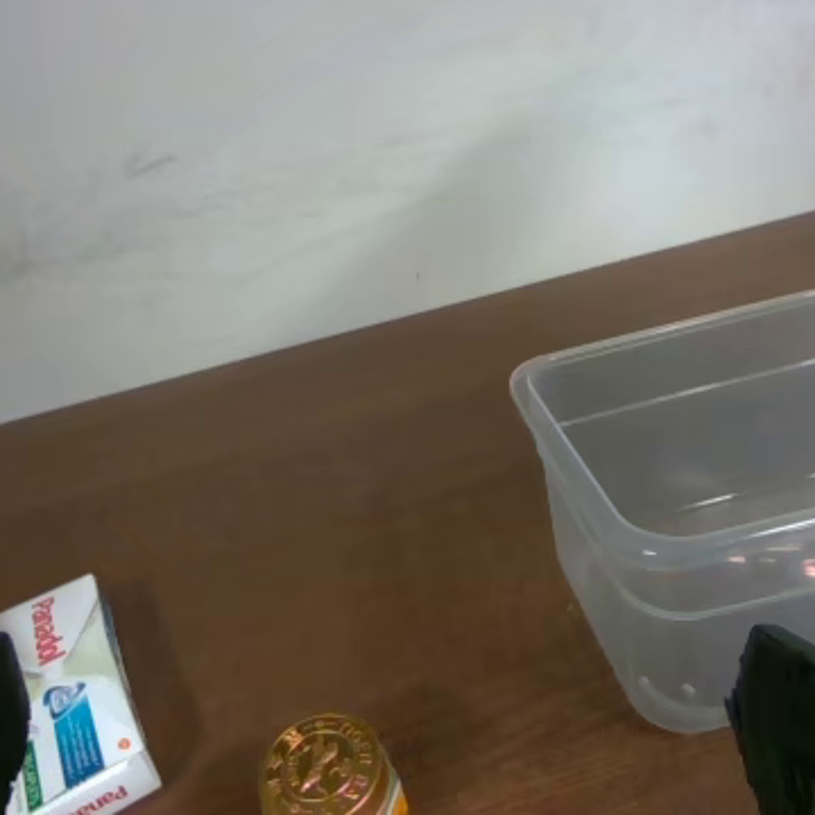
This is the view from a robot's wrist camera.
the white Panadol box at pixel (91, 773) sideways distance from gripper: left: 107 millimetres
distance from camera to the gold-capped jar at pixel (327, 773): 219 millimetres
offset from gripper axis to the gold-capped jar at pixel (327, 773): left: 17 millimetres, down: 122 millimetres
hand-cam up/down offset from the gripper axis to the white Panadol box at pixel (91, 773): down: 163 millimetres
